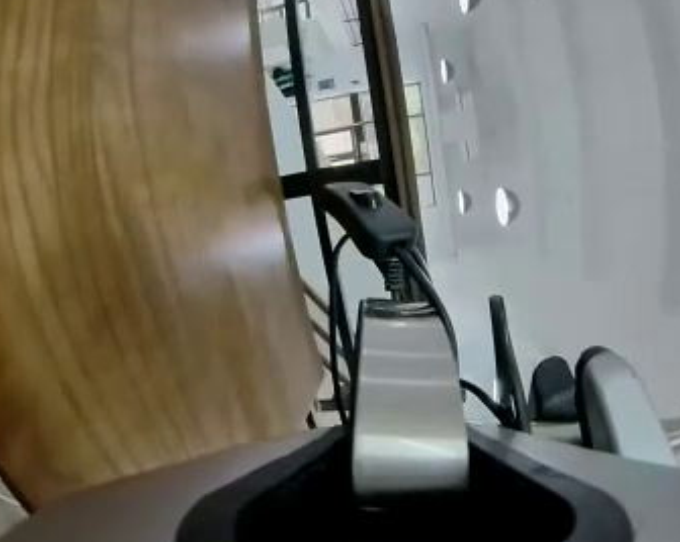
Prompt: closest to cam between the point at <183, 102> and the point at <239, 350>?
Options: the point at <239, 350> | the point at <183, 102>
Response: the point at <183, 102>

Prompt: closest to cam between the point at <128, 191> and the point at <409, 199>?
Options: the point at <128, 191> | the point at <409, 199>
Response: the point at <128, 191>

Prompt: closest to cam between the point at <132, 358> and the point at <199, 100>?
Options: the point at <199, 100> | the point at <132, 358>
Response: the point at <132, 358>

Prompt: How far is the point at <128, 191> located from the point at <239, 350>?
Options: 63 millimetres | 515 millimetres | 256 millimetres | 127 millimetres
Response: 256 millimetres

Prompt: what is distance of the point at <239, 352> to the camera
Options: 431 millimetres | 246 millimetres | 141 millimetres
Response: 431 millimetres

